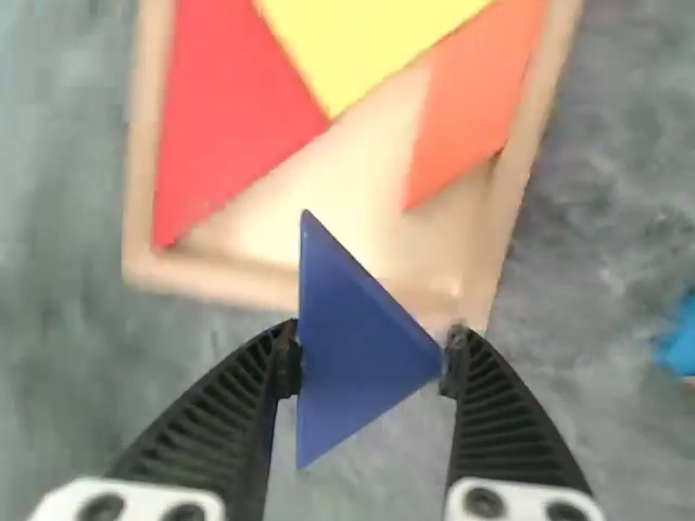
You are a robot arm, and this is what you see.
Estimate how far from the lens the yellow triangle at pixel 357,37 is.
14.0 cm.
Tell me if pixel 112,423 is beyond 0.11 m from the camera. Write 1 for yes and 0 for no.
1
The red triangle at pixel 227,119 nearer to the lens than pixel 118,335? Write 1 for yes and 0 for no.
1
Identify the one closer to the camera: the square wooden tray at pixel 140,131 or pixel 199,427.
Pixel 199,427.
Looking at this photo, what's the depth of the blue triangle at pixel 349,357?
12.2 cm.
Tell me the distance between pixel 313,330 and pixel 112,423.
11.9 cm.
